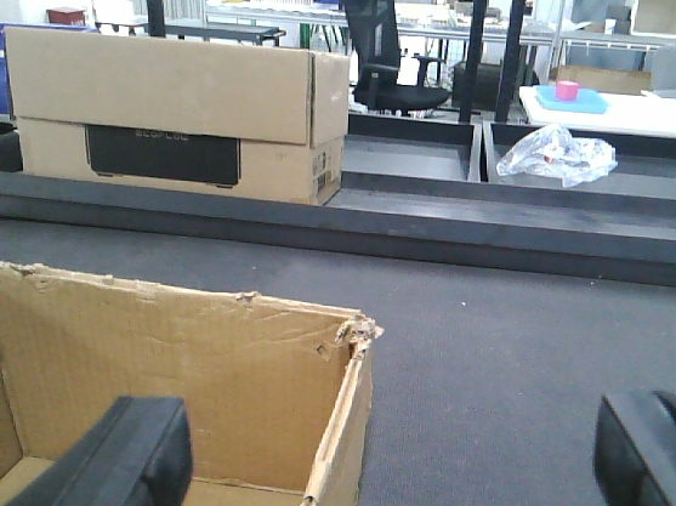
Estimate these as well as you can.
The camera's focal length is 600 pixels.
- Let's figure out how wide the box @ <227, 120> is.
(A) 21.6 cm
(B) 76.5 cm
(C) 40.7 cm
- A
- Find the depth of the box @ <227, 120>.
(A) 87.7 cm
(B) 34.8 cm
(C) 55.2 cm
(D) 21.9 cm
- A
